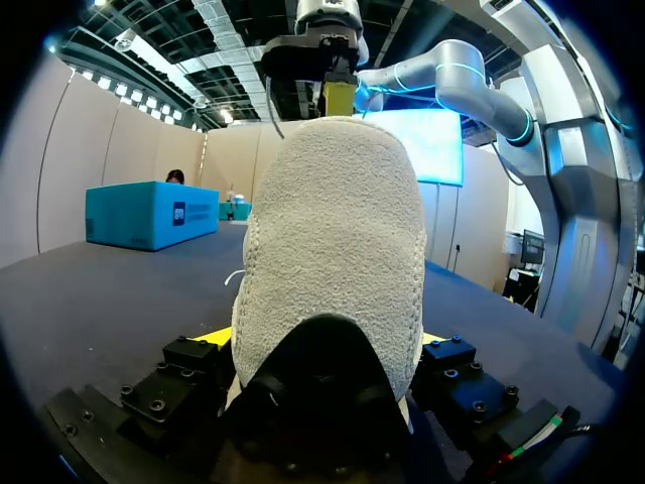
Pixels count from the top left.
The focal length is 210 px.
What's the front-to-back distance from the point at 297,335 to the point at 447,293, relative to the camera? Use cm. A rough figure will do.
~23 centimeters
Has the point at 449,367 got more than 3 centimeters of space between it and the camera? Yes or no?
yes
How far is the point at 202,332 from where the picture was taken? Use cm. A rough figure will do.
~14 centimeters
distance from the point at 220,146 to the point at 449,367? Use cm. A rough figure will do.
~292 centimeters
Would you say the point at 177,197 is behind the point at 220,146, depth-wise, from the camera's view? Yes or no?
no
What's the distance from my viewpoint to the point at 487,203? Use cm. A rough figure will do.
~200 centimeters
